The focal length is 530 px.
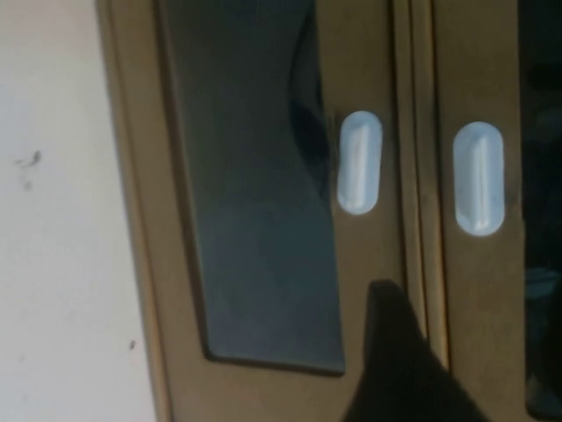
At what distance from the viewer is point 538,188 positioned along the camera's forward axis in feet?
0.602

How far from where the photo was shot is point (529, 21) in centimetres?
17.5

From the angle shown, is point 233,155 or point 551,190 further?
point 233,155

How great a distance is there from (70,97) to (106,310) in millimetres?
103

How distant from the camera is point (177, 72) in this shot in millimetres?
238

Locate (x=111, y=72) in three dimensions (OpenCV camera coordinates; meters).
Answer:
(-0.076, -0.068, 0.251)

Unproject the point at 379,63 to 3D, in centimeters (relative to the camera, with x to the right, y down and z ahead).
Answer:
(3.9, -5.6, 19.5)

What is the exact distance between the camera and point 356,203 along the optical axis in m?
0.204

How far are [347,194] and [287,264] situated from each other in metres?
0.047

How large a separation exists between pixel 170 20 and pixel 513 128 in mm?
149

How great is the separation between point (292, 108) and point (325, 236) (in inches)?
2.18

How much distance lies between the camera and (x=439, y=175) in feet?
0.635

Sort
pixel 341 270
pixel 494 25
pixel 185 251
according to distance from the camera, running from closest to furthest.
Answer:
1. pixel 494 25
2. pixel 341 270
3. pixel 185 251

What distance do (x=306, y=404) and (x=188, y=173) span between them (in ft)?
0.390

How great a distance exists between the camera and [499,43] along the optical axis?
178 millimetres

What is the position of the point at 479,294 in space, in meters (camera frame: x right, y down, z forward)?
(0.075, 0.028, 0.194)

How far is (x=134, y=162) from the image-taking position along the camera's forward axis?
25.5cm

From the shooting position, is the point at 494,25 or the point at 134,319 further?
the point at 134,319

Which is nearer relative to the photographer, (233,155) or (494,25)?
(494,25)

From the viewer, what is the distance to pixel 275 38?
21.7cm

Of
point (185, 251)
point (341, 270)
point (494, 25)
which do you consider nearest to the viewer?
point (494, 25)

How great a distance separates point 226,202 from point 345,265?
63mm

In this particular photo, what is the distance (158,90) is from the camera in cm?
24.3
